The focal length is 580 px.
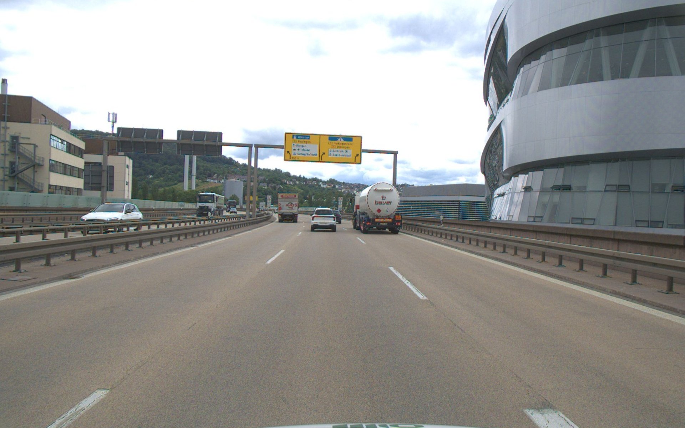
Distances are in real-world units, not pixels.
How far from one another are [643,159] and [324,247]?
5018cm

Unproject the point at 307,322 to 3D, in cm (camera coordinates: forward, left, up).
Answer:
(799, 57, -149)

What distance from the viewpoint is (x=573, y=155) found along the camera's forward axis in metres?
65.1

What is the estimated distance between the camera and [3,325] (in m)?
7.58

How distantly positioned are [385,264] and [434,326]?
9041 mm

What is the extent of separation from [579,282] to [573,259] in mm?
5258

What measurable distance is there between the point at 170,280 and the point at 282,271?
312cm

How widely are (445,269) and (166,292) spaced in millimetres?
7861

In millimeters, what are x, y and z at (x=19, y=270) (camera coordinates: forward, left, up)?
(12528, 7144, -1239)

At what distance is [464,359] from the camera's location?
6.08 metres

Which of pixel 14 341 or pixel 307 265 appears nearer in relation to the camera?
pixel 14 341

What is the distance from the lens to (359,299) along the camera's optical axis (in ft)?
33.7

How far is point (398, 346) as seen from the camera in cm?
666

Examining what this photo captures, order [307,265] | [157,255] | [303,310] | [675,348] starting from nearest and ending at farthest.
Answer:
1. [675,348]
2. [303,310]
3. [307,265]
4. [157,255]

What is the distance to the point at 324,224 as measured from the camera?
134ft

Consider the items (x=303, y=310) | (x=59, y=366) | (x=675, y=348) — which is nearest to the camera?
(x=59, y=366)

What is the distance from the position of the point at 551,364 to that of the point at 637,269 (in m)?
7.45

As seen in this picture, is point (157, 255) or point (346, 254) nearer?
point (157, 255)

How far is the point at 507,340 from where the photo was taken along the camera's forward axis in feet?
23.5

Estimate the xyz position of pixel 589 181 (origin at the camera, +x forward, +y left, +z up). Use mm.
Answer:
(64525, -27096, 3113)

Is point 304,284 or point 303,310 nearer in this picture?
point 303,310

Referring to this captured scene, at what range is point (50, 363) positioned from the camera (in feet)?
19.0

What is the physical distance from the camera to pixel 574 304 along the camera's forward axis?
9847 mm
